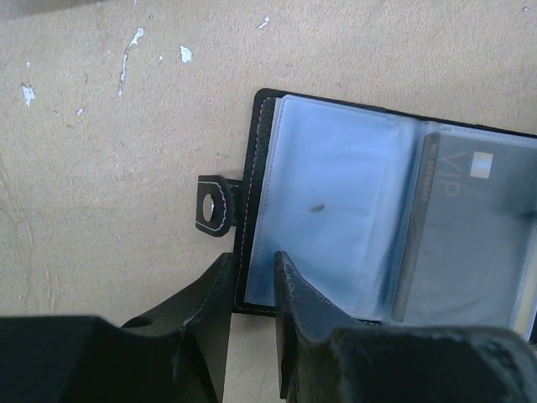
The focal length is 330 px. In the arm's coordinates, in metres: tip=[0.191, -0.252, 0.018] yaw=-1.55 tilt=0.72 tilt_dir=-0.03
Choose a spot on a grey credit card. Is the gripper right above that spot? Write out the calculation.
Grey credit card: at (468, 243)
Where the gripper would land: (254, 258)
Offset right in the image: about 0.096 m
Offset up in the image: about 0.008 m
Image right, in the arm's axes = (cos(yaw), sin(yaw)) = (cos(-1.55), sin(-1.55)) = (0.021, -1.000)
Image up, in the arm's axes = (-sin(yaw), cos(yaw)) = (1.000, 0.021)
Move = offset right * image right + offset up * image up = 0.096 * (0.021, -1.000) + 0.008 * (1.000, 0.021) = (0.010, -0.096) m
Target = tip + move = (0.191, -0.252) + (0.010, -0.096) = (0.201, -0.348) m
Length of the move = sqrt(0.010^2 + (-0.096)^2) = 0.097 m
Lined up (within 0.02 m)? 0.097 >= 0.02, so no
